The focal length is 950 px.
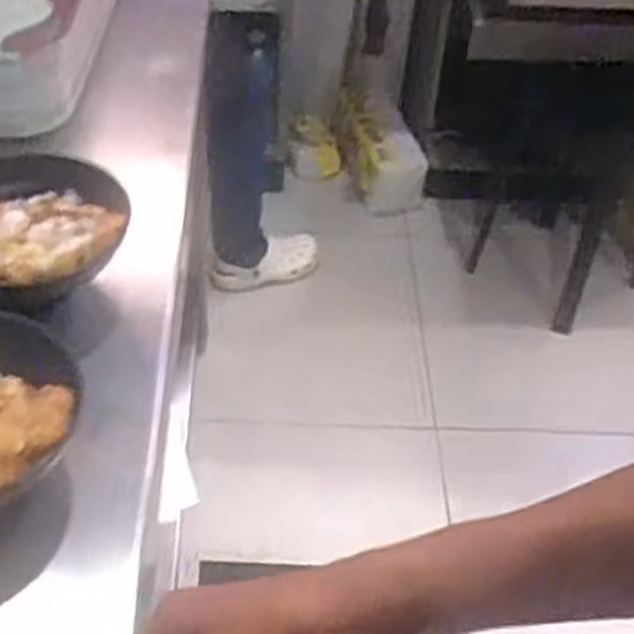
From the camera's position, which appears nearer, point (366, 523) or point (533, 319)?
point (366, 523)

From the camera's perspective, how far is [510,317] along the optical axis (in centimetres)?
203.2

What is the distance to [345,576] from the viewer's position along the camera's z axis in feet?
1.290

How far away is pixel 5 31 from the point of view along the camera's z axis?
1015 millimetres

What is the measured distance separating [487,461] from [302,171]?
2.990ft

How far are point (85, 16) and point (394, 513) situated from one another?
3.172ft

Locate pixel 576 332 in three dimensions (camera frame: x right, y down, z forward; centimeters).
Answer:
(54.9, 3.6, 205.0)

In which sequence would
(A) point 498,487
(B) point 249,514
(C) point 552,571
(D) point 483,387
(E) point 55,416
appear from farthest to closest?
1. (D) point 483,387
2. (A) point 498,487
3. (B) point 249,514
4. (E) point 55,416
5. (C) point 552,571

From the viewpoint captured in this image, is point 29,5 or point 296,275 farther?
point 296,275

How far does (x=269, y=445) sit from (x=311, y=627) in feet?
4.280

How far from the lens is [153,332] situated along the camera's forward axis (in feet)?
4.711

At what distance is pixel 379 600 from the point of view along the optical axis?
0.393 meters

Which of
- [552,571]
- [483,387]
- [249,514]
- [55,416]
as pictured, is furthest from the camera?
[483,387]

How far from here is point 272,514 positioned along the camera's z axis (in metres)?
1.600

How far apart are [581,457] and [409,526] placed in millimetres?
362

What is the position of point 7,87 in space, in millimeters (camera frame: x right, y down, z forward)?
(-312, -231, 953)

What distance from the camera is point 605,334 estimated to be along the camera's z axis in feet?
6.832

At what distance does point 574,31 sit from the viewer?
174.2cm

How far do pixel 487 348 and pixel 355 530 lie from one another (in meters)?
0.563

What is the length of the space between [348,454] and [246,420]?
19.9cm

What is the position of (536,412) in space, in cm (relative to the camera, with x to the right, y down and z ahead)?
(47.7, 21.0, 209.2)

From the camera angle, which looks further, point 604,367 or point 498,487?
point 604,367

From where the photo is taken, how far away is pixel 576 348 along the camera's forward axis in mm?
2060
